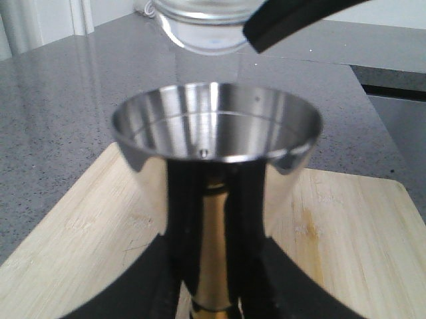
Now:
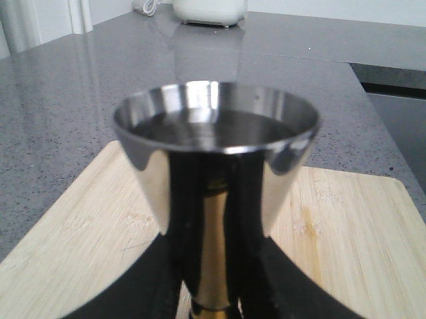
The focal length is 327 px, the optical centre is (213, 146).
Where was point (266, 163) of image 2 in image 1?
moved
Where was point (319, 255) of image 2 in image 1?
[320, 257]
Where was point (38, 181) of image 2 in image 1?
[40, 182]
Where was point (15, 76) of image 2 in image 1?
[17, 77]
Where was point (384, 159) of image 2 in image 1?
[385, 162]
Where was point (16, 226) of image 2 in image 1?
[18, 227]
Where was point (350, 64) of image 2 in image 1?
[351, 66]
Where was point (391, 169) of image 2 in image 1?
[391, 171]
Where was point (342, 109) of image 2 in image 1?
[343, 111]
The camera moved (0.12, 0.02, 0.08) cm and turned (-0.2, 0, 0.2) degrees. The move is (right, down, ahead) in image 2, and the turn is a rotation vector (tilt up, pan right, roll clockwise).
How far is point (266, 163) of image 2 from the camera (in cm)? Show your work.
Match in image 1: it moved, so can't triangulate
Depth: about 6.0 cm
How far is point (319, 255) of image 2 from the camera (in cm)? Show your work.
Match in image 1: (320, 257)
Lens distortion: small
Corrected for the turn = (320, 257) rotated by (0.2, 0, -0.2) degrees = (320, 255)
Shift in x = 320 - 319 = 1 px, too small to triangulate
Depth: about 21.9 cm
